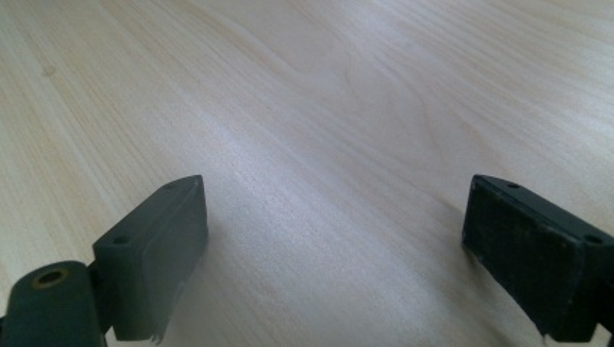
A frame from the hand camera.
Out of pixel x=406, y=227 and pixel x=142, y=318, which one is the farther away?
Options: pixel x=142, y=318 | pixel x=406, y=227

pixel x=406, y=227

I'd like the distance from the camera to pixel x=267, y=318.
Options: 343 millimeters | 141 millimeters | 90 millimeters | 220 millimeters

90 millimeters

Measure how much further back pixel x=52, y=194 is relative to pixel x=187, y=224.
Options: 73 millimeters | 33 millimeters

33 millimeters

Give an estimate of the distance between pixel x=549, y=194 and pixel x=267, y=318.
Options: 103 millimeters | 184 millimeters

103 millimeters

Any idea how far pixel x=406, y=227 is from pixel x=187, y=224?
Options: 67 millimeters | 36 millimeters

67 millimeters

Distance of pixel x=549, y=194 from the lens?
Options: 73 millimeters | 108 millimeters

108 millimeters

